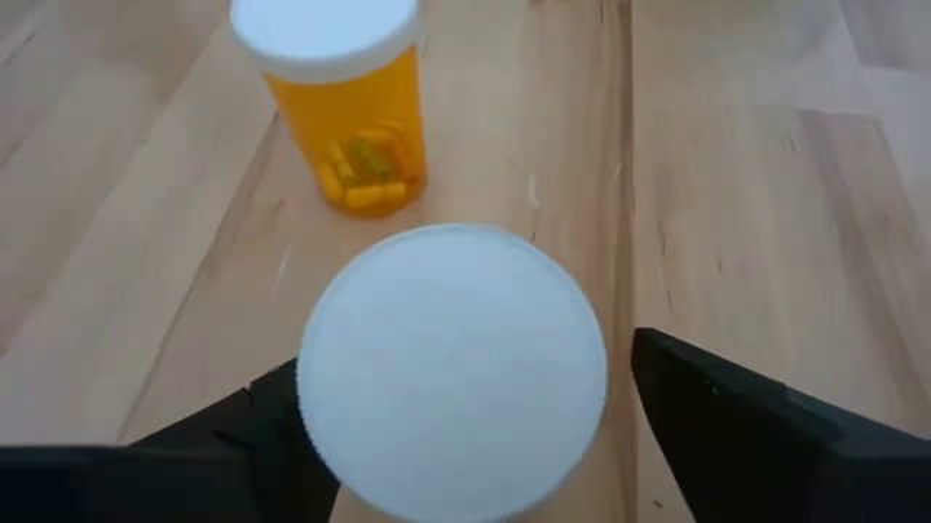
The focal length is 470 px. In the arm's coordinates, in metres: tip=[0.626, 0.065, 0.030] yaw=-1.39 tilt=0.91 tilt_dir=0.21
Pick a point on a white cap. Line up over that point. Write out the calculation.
White cap: at (454, 365)
Going straight down, the gripper lands at: (506, 344)
Offset right in the picture ≈ -0.010 m
Offset up in the picture ≈ -0.021 m
Picture right, in the arm's axes = (cos(yaw), sin(yaw)) = (cos(-1.39), sin(-1.39)) = (0.180, -0.984)
Picture up, in the arm's axes = (-sin(yaw), cos(yaw)) = (0.984, 0.180)
Move = offset right × picture right + offset up × picture up = -0.010 × (0.180, -0.984) + (-0.021) × (0.984, 0.180) = (-0.022, 0.006) m
New position = tip + move = (0.626, 0.065) + (-0.022, 0.006) = (0.604, 0.071) m
Distance to move = √((-0.022)² + 0.006²) = 0.023 m
Lined up before the move (within 0.02 m)? 0.023 ≥ 0.02, so no
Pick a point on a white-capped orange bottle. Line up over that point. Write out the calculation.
White-capped orange bottle: at (330, 45)
Going straight down, the gripper lands at: (506, 344)
Offset right in the picture ≈ -0.039 m
Offset up in the picture ≈ 0.054 m
Picture right, in the arm's axes = (cos(yaw), sin(yaw)) = (cos(-1.39), sin(-1.39)) = (0.180, -0.984)
Picture up, in the arm's axes = (-sin(yaw), cos(yaw)) = (0.984, 0.180)
Move = offset right × picture right + offset up × picture up = -0.039 × (0.180, -0.984) + 0.054 × (0.984, 0.180) = (0.046, 0.048) m
New position = tip + move = (0.626, 0.065) + (0.046, 0.048) = (0.672, 0.113) m
Distance to move = √(0.046² + 0.048²) = 0.066 m
Lined up before the move (within 0.02 m)? 0.066 ≥ 0.02, so no
